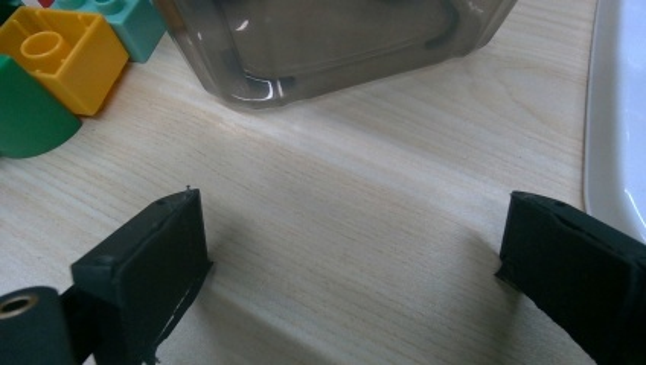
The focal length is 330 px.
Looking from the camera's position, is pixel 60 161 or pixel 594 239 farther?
pixel 60 161

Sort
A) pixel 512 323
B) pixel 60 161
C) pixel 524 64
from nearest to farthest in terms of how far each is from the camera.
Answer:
pixel 512 323 < pixel 60 161 < pixel 524 64

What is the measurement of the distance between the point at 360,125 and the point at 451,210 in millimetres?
44

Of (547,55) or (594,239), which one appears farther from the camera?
(547,55)

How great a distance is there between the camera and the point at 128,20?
0.401ft

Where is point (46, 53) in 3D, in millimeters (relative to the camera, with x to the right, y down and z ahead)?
(-90, -42, 107)

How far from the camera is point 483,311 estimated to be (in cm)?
9.1

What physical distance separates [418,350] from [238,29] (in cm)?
10.1

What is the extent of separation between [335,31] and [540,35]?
0.098 meters

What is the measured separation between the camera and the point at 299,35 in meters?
0.104

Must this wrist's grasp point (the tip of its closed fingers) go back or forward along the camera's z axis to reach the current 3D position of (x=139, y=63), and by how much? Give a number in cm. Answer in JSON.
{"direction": "forward", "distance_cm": 2.4}

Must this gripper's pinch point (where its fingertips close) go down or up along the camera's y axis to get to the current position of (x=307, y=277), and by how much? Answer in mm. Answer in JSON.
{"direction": "down", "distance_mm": 21}

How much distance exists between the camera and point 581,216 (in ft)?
0.225

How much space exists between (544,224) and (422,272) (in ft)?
0.117

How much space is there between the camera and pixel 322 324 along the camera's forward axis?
0.294 feet

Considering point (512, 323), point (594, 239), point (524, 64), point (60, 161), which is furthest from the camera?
point (524, 64)

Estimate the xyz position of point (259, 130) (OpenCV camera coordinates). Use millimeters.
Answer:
(-23, -19, 121)

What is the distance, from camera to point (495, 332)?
8.9 cm

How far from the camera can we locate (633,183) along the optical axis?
0.324 feet

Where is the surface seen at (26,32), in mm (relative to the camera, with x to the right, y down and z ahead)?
(-104, -53, 116)

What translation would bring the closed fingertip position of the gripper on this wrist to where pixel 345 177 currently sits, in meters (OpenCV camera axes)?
(-0.001, -0.008, -0.001)

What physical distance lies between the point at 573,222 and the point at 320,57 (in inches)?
3.47

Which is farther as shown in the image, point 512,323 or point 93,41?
point 93,41

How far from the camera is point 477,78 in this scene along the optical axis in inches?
5.19

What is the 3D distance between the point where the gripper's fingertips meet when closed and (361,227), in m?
0.013

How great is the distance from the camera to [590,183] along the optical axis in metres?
0.108

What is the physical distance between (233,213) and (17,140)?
0.252 ft
